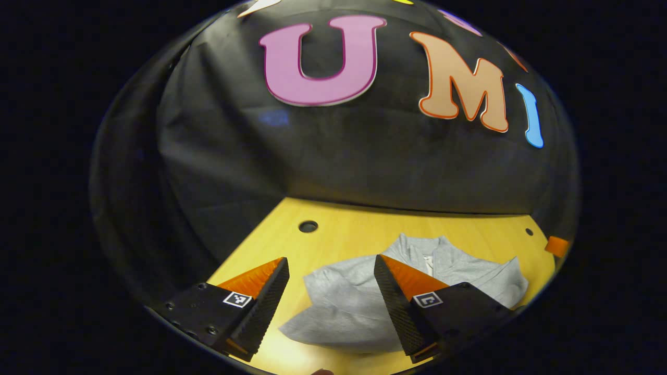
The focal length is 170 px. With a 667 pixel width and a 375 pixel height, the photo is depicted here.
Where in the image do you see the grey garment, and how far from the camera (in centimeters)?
[359,304], 21.2 centimeters

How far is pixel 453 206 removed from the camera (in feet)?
1.338

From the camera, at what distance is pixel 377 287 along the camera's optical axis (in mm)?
245

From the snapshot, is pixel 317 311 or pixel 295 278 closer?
pixel 317 311

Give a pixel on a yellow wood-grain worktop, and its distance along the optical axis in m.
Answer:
(354, 237), 0.402 m

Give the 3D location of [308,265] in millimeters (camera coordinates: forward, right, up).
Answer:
(315, -52, -183)

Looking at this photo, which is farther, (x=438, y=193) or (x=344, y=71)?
(x=438, y=193)

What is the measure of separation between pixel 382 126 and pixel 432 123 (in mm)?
116

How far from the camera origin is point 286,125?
350 mm

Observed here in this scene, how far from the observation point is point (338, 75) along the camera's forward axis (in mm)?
272

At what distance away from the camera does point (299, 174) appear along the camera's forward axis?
43.9cm

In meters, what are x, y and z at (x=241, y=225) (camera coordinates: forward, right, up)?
(0.490, -0.308, -0.139)

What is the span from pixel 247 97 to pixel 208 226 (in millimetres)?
495

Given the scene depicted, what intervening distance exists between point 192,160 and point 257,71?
34.2cm

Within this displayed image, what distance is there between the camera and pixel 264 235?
395 millimetres

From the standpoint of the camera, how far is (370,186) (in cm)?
42.3

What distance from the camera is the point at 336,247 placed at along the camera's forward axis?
370 mm

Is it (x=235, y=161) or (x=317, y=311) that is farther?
(x=235, y=161)

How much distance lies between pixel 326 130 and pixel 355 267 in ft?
1.083
